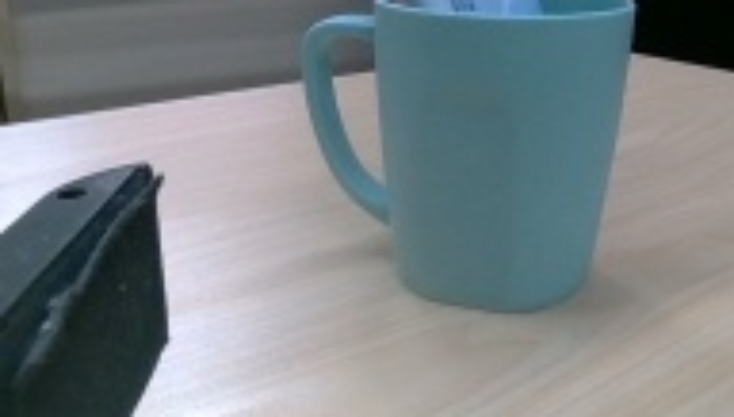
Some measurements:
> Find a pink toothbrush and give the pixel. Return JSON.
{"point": null}
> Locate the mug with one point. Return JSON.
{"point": [502, 147]}
